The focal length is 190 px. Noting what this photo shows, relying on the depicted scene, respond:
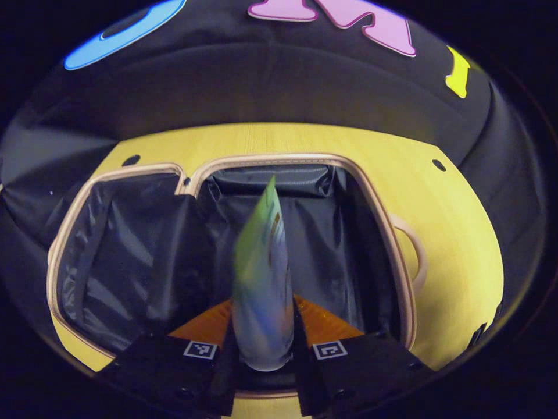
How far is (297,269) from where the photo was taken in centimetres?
20.7

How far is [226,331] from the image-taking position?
79 millimetres

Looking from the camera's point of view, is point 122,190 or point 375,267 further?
point 122,190

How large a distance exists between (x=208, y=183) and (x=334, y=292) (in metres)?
0.226

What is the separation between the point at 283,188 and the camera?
260 millimetres

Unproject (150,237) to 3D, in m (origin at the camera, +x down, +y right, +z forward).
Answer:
(0.038, -0.152, 0.182)

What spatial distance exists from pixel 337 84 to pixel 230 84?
228mm

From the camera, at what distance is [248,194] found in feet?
0.883

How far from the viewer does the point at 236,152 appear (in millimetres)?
371

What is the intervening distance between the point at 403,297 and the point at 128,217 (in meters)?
0.342

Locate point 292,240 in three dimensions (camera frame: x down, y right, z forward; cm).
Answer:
(4.5, 1.7, 23.1)

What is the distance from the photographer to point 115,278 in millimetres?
144

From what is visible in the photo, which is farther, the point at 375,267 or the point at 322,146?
the point at 322,146

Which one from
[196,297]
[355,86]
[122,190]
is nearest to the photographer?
[196,297]

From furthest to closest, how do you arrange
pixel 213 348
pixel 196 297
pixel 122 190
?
pixel 122 190 > pixel 196 297 > pixel 213 348

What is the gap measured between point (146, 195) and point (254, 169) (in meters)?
0.165

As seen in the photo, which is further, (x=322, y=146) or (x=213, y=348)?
(x=322, y=146)

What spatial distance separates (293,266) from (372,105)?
0.461 metres

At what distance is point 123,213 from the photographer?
199mm

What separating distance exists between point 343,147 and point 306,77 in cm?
20.7

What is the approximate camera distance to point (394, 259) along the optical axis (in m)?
0.149

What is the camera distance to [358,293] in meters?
0.181

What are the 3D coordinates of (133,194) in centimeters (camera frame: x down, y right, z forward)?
(-2.7, -22.0, 21.9)
